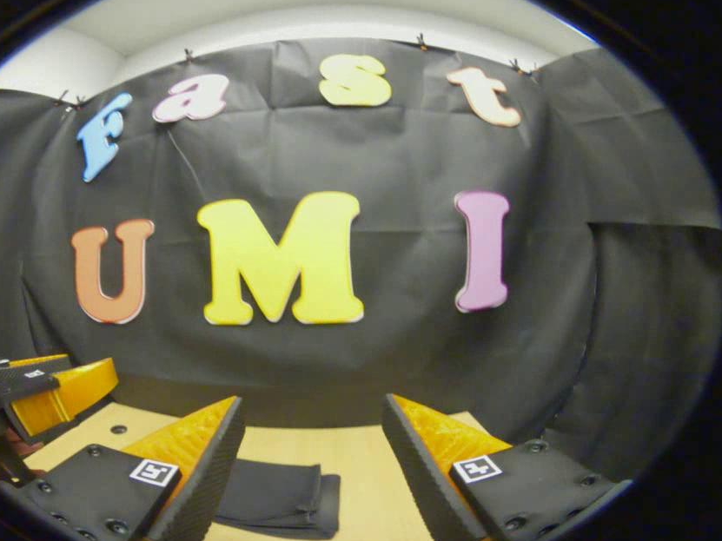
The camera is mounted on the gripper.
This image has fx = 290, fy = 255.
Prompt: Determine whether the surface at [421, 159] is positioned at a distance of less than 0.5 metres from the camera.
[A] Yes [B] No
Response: B

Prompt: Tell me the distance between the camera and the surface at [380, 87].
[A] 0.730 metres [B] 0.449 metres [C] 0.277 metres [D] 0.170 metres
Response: A

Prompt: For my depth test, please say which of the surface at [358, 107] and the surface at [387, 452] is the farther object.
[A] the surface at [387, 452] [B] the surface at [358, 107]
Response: B

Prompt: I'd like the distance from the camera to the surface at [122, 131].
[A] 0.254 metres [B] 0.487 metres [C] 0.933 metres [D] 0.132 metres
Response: B

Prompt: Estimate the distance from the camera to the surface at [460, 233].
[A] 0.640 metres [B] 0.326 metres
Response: A

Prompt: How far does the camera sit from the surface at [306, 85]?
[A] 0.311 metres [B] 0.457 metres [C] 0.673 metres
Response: C

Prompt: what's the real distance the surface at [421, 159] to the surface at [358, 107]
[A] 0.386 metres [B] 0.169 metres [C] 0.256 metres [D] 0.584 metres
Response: C

